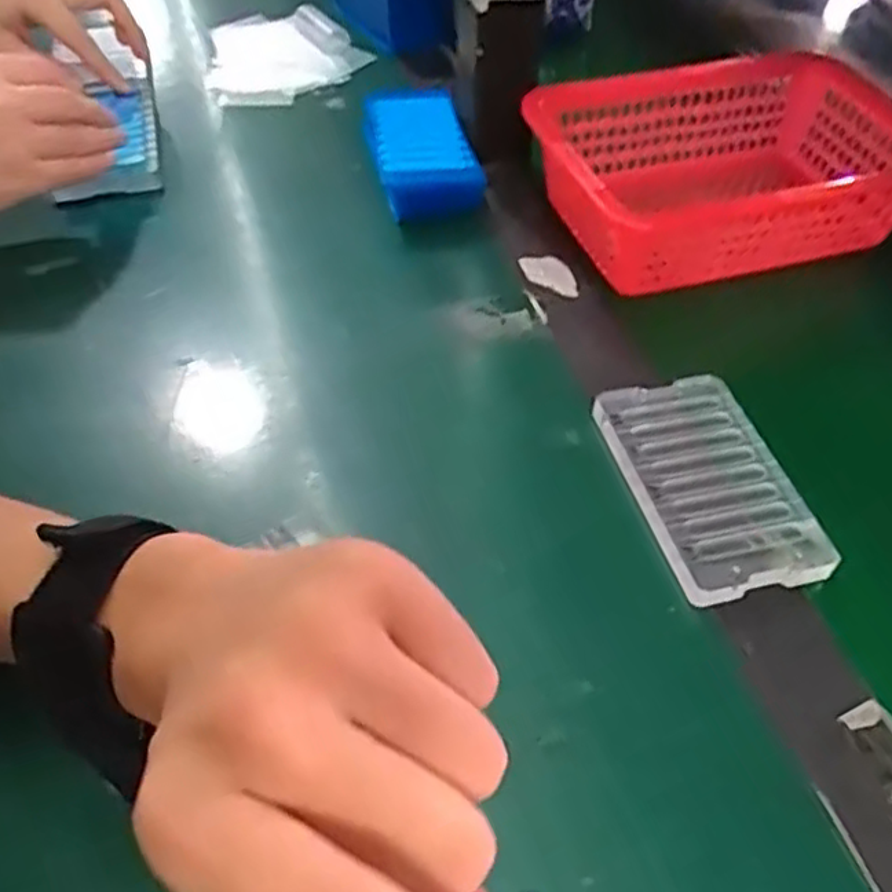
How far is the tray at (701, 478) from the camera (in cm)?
38.3
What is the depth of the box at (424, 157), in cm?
53.2
